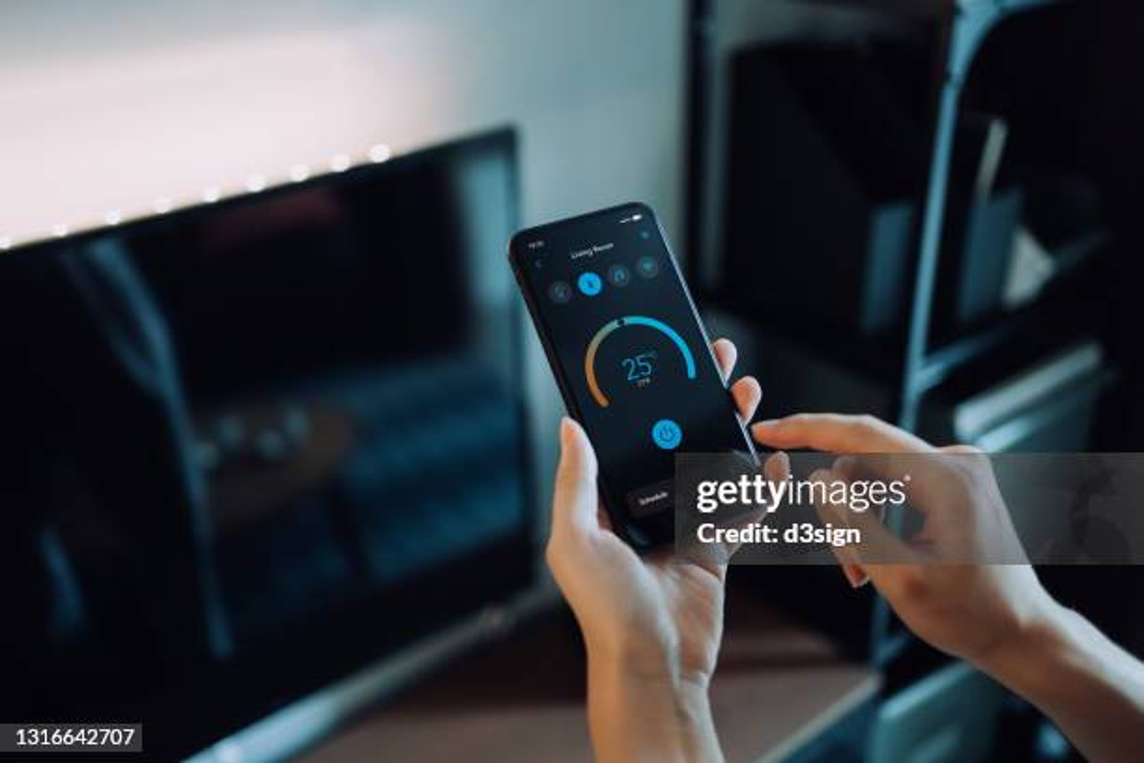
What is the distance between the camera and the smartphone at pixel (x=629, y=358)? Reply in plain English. Roughly 72.3 centimetres from the viewpoint.
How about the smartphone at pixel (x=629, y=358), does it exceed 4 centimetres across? Yes.
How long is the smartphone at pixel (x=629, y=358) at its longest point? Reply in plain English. About 14.3 centimetres.
